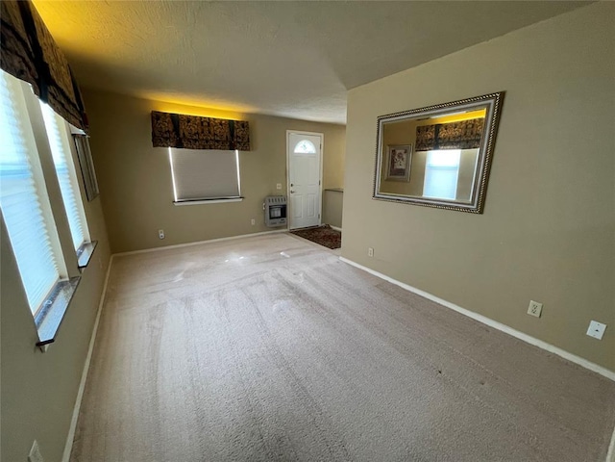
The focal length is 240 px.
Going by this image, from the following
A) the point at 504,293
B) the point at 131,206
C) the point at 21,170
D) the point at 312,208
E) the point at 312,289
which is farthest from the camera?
the point at 312,208

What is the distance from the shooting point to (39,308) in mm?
1257

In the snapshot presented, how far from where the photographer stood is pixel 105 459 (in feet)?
3.73

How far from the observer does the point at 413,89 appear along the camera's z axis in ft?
7.91

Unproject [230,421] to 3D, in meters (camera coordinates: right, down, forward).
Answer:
(-0.42, 1.02, 1.32)

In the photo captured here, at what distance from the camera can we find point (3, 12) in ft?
2.90

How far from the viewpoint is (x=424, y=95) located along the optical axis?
234 cm

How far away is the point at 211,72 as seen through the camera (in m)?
2.53

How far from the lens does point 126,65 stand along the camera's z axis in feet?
7.85

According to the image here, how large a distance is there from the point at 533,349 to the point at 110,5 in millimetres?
3716

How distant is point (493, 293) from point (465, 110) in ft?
5.16

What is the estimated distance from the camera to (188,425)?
1287 mm

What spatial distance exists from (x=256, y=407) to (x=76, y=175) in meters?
2.49

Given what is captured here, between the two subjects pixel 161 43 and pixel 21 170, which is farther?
pixel 161 43

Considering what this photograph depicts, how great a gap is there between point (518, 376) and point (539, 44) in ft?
7.36

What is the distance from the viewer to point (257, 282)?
2889 millimetres

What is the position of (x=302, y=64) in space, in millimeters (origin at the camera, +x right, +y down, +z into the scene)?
(-50, -1557, 2291)

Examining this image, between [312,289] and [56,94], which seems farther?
[312,289]

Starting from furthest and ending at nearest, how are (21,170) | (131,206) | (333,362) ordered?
(131,206)
(333,362)
(21,170)

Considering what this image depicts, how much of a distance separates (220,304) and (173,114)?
3046 millimetres

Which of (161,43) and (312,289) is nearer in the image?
(161,43)

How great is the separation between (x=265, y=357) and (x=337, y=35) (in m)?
2.39

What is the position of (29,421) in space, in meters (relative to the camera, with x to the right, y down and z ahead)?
(-1.03, 0.70, 0.90)
